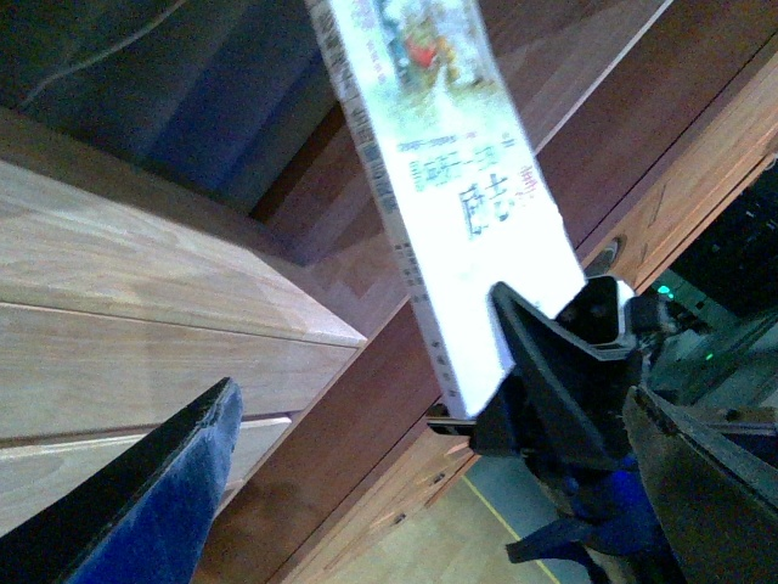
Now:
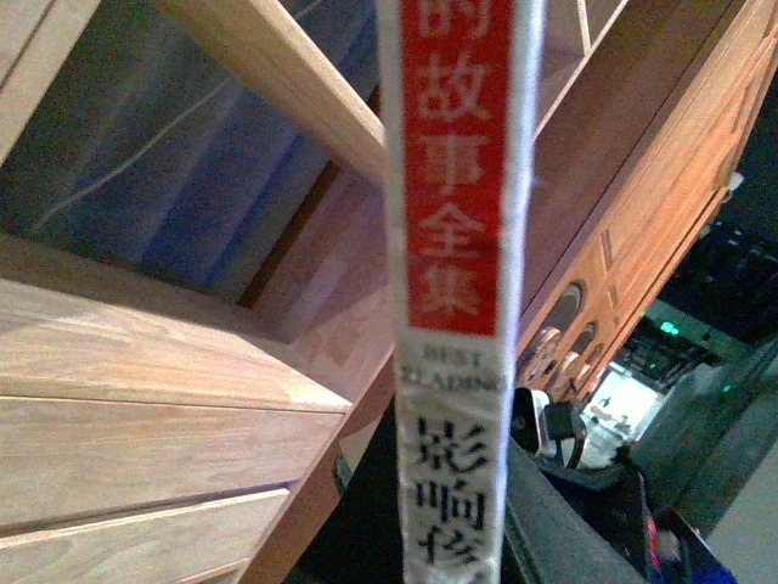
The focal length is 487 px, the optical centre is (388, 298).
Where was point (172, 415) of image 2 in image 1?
[179, 337]
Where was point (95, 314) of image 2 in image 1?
[95, 211]
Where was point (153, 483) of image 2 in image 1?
[153, 406]
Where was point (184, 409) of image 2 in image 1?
[193, 331]
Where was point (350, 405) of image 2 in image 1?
[365, 340]
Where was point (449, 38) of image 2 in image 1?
moved
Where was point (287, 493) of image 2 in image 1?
[289, 422]
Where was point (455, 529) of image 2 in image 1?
moved
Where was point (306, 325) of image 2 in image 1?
[324, 249]
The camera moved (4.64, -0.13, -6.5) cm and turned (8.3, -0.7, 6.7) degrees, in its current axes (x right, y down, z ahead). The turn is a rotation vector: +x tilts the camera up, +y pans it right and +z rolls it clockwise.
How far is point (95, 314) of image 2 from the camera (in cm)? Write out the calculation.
Match in image 1: (95, 211)
Lens distortion: small
With the camera's turn undone = (95, 211) rotated by (-8.3, 0.7, -6.7) degrees = (102, 316)
Parallax in x = 102 - 95 = 7 px, too small to triangulate
Depth by eye ≈ 52.1 cm
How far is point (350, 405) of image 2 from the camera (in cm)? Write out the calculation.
Match in image 1: (365, 340)
Lens distortion: small
With the camera's turn undone = (365, 340) rotated by (-8.3, 0.7, -6.7) degrees = (380, 414)
Parallax in x = 380 - 350 = 30 px
Pixels from centre = 380 - 388 = -8 px
Depth = (focal length × move right - pixels from centre × move ahead) / parallax = (487 × 4.64 - (-8) × (-6.5)) / 30 = (2259.68 - 52) / 30 = 2207.68 / 30 = 73.6 cm
